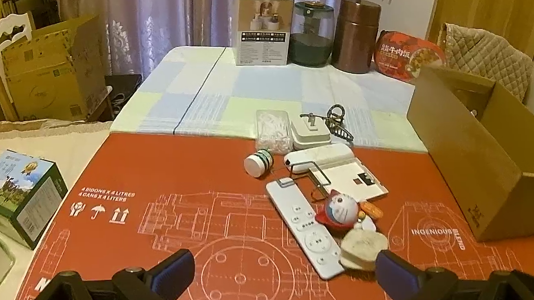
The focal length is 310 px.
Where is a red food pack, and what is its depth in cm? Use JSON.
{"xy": [409, 56], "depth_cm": 72.3}
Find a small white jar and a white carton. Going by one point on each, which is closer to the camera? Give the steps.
Small white jar: pixel (258, 163), depth ≈ 41.5 cm
White carton: pixel (262, 26), depth ≈ 65.8 cm
Depths: 41.5 < 65.8
Closer: small white jar
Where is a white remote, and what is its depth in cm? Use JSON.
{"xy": [304, 232], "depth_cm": 34.9}
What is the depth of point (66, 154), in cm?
82.2
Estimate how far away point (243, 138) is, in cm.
50.0
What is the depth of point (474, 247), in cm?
36.4
